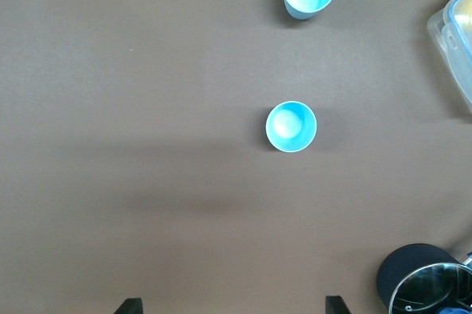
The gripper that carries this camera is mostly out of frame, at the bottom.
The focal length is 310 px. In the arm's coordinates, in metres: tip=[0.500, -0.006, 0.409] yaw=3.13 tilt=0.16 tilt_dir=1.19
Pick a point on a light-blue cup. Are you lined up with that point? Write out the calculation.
Light-blue cup: pixel (292, 120)
Going straight down, the gripper lands at: (260, 161)
Offset right in the image ~ 0.056 m
Offset up in the image ~ 0.074 m
Image right, in the arm's axes = (cos(yaw), sin(yaw)) = (cos(3.13), sin(3.13)) = (-1.000, 0.012)
Image up, in the arm's axes = (-sin(yaw), cos(yaw)) = (-0.012, -1.000)
Move = offset right * image right + offset up * image up = 0.056 * (-1.000, 0.012) + 0.074 * (-0.012, -1.000) = (-0.057, -0.073) m
Goal = tip + move = (0.500, -0.006) + (-0.057, -0.073) = (0.443, -0.079) m
Distance to move = sqrt((-0.057)**2 + (-0.073)**2) = 0.093 m
Lined up (within 0.02 m)? 0.093 >= 0.02, so no
